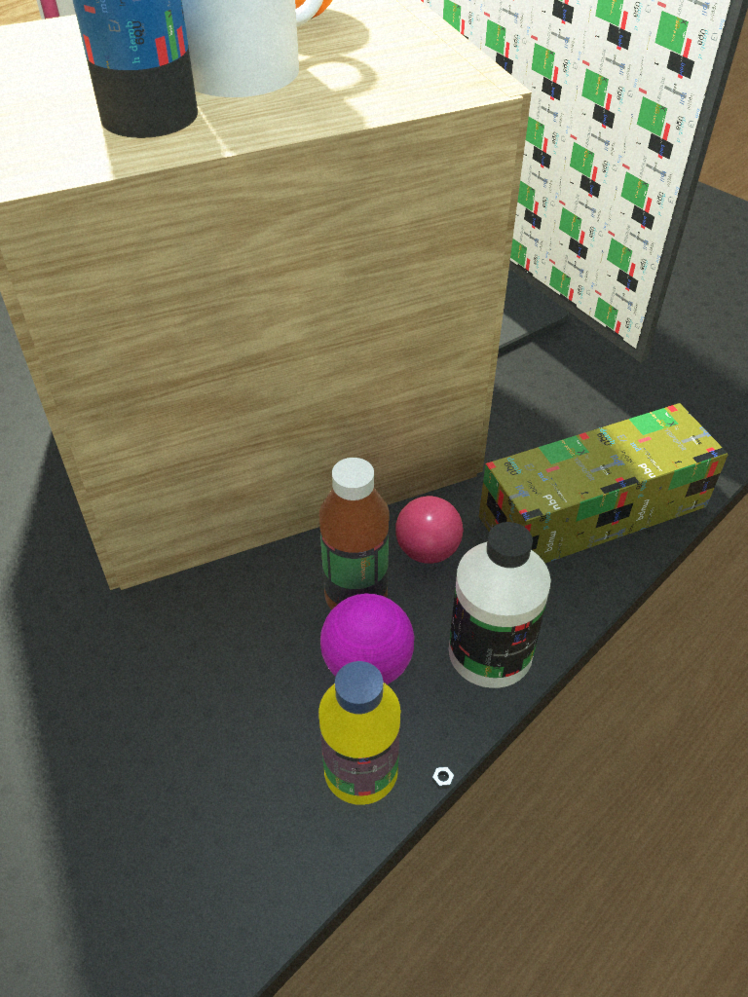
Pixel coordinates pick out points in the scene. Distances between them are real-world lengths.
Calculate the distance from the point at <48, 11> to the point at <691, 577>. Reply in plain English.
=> approx 160.1 cm
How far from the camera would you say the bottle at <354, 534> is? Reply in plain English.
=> Its depth is about 66.0 cm.
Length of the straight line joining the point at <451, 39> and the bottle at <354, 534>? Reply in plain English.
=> Looks like 35.7 cm.
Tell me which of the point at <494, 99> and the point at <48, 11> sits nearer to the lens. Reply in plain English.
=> The point at <494, 99> is nearer.
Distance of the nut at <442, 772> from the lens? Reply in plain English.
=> Approximately 64.6 cm.
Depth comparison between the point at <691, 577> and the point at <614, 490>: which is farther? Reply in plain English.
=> The point at <691, 577> is deeper.
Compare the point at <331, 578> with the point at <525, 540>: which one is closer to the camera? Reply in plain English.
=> The point at <525, 540> is closest.
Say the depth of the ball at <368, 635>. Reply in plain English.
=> 64.8 cm or so.
